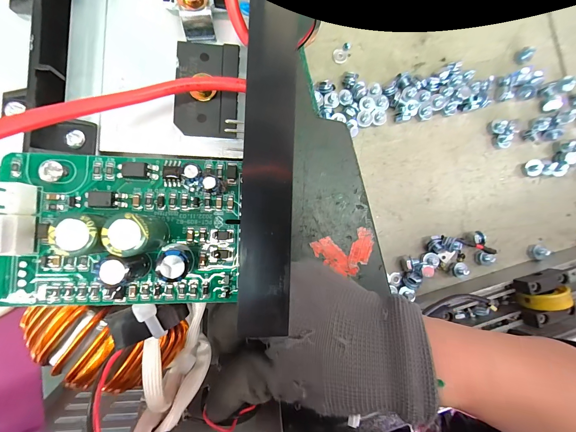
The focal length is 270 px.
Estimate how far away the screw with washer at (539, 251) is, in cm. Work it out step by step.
Edges: (526, 252), (551, 252)
Real size ≈ 3.2 cm
Size in the image = 551 - 526 = 25 px
Depth = focal length · real size / size in the image = 270 · 3.2 / 25 = 34.6 cm
